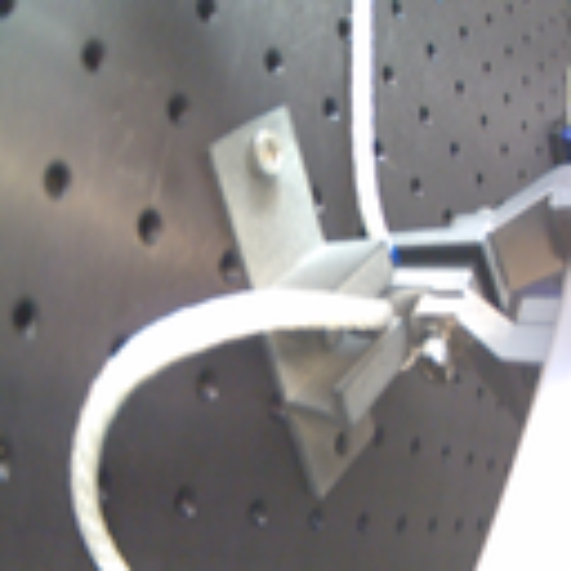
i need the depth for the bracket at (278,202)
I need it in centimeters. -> 13.4
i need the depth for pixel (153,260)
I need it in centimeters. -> 11.3
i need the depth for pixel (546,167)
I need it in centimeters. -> 27.3
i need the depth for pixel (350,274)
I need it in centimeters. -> 11.6
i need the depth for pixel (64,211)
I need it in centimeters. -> 9.9
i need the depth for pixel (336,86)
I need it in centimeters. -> 15.2
